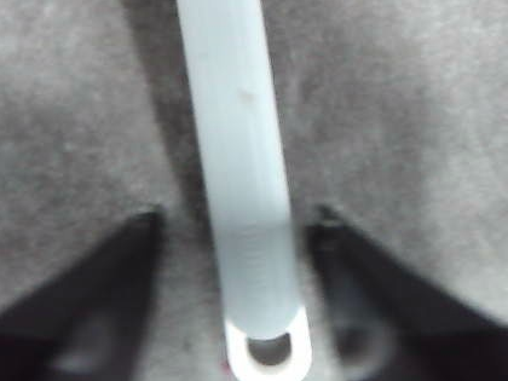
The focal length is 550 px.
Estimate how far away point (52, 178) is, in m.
0.131
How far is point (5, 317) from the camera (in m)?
0.083
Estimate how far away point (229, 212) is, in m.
0.110
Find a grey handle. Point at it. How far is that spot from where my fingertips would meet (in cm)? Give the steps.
Where the fingertips would meet: at (236, 225), depth: about 13.3 cm
Grey handle: at (235, 88), depth: about 10.9 cm
Forward = object depth - fingertip depth = 10.9 - 13.3 = -2.4 cm
Right of the fingertips: about 0.0 cm
Down from the fingertips: about -3.2 cm
Total distance = sqrt(forward^2 + right^2 + down^2) = sqrt((-2.4)^2 + 0.0^2 + (-3.2)^2) = 4.0 cm
